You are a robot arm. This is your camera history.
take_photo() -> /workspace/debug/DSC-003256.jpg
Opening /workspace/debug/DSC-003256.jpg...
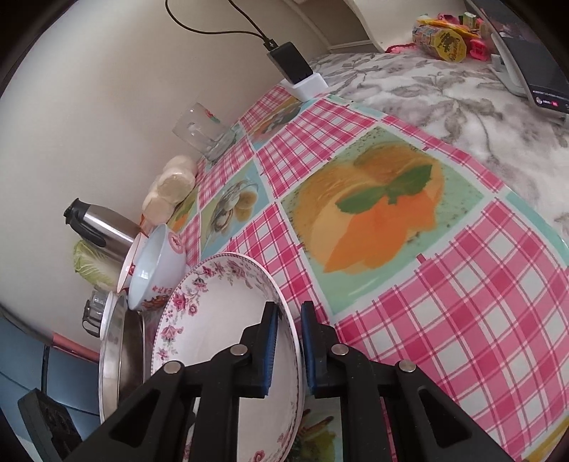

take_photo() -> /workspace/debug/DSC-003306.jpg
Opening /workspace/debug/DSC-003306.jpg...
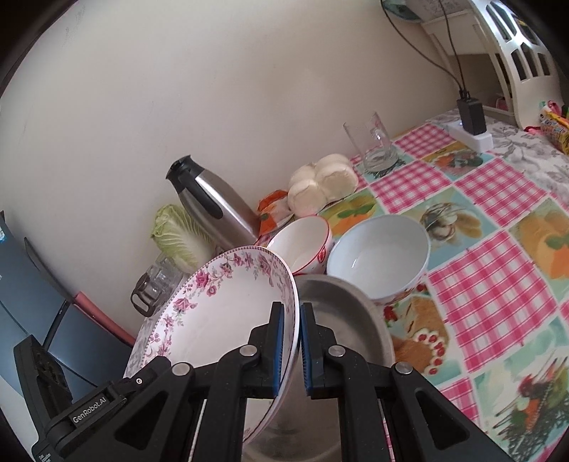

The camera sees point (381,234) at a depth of 9.7 inches.
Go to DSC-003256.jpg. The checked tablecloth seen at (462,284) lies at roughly 3.0 inches from the camera.
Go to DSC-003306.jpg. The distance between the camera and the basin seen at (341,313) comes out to 8.1 inches.
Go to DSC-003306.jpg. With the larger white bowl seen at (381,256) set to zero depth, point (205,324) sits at -1.8 inches.
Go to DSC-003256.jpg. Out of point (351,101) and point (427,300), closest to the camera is point (427,300).
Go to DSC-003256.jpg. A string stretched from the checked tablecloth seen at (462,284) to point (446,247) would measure 0.9 inches.
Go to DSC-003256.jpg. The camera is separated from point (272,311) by 4.3 inches.
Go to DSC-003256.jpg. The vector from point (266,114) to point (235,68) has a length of 9.8 inches.
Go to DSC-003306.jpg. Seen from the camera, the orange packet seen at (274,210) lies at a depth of 19.1 inches.
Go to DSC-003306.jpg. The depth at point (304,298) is 9.6 inches.
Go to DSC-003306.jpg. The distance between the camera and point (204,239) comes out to 22.8 inches.
